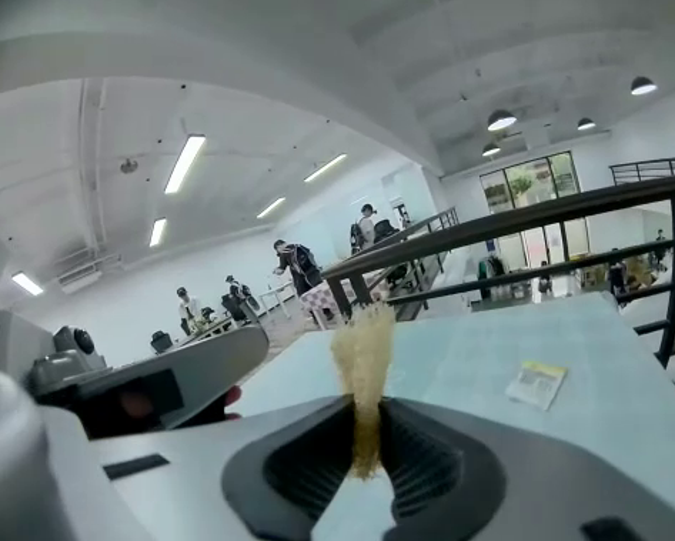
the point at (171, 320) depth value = 4.83 m
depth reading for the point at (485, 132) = 4.41 m
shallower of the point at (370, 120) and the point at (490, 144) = the point at (370, 120)
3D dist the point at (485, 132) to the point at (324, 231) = 5.15 m
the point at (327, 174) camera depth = 5.61 m
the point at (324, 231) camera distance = 6.07 m
